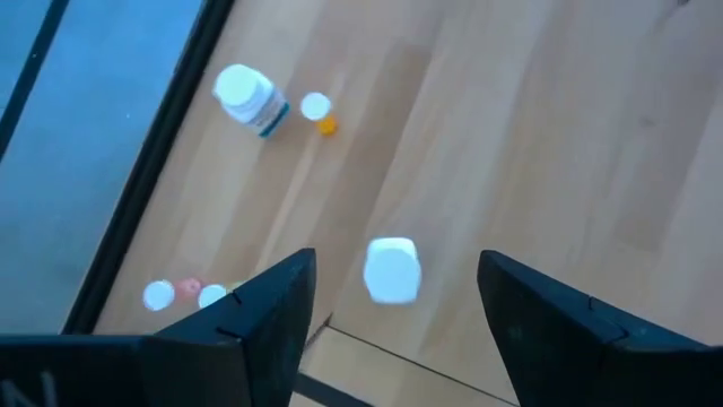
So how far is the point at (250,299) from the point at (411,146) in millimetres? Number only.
295

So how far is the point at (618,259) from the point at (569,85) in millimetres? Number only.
179

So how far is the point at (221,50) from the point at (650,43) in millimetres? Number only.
446

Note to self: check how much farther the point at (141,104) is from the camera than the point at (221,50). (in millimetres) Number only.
904

